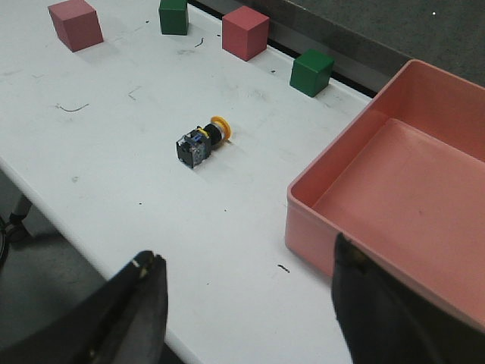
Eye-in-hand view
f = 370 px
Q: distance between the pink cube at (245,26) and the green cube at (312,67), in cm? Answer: Best guess: 14.1 centimeters.
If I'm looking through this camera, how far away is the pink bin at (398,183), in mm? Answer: Depth: 505 millimeters.
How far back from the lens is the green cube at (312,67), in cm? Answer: Looks like 58.8 centimeters.
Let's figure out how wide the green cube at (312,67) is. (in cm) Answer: Maybe 6.5 centimeters.
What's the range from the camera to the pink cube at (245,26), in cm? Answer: 63.3 centimeters.
